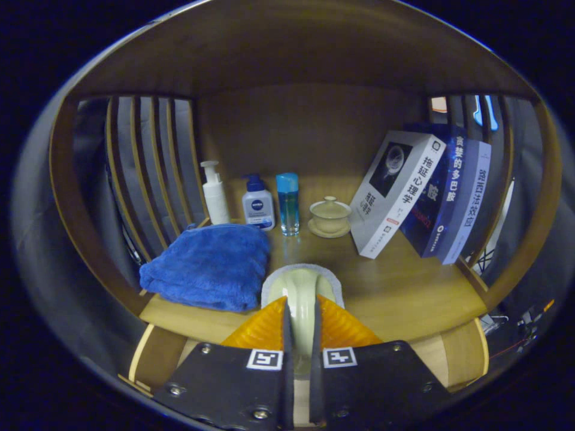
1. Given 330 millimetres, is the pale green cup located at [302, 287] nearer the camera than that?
Yep
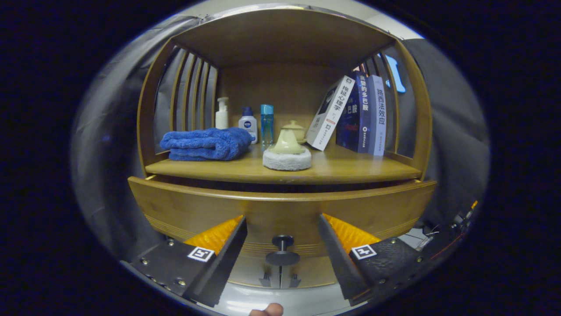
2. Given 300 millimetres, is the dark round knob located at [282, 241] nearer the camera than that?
Yep
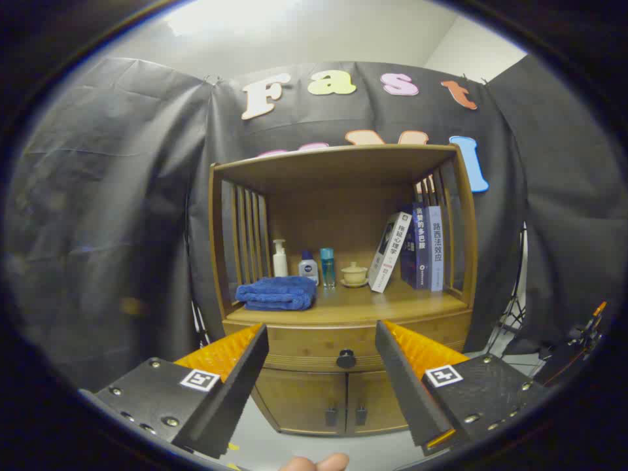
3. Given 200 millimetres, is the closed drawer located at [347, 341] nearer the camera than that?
Nope
